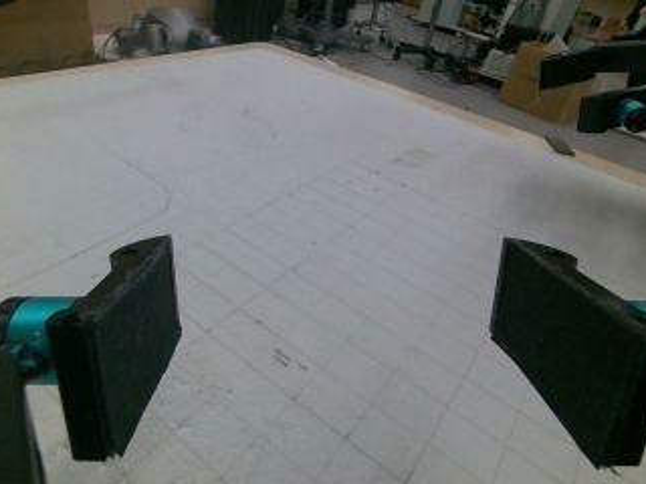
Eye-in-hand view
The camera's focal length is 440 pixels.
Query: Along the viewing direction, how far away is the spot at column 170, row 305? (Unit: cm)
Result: Somewhere near 9.4 centimetres.
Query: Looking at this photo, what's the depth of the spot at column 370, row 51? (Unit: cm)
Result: The spot at column 370, row 51 sits about 358.7 centimetres away.
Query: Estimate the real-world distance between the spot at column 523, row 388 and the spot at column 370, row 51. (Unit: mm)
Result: ~3767 millimetres
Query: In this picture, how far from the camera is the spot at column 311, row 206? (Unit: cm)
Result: 28.6 centimetres or so.
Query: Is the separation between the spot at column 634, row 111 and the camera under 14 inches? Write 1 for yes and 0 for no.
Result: 1
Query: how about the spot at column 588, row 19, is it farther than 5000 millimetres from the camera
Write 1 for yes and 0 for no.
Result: 0
